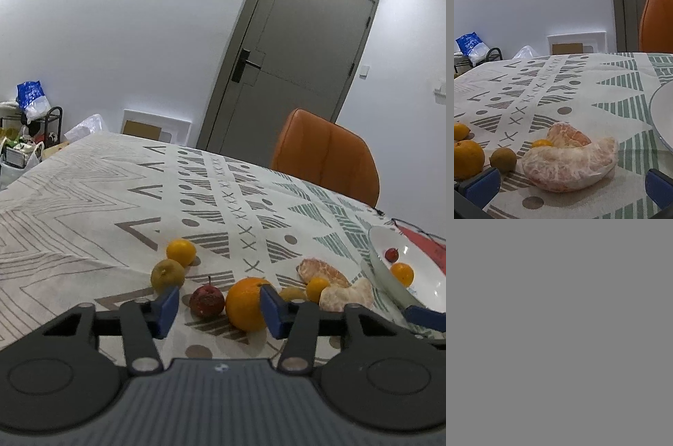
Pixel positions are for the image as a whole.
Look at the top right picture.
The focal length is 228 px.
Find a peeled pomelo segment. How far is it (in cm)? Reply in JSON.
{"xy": [571, 165], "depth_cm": 19.1}
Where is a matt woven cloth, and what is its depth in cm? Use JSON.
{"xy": [583, 84], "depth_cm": 36.6}
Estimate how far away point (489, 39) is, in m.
1.867
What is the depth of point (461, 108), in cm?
34.8
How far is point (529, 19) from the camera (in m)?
1.699
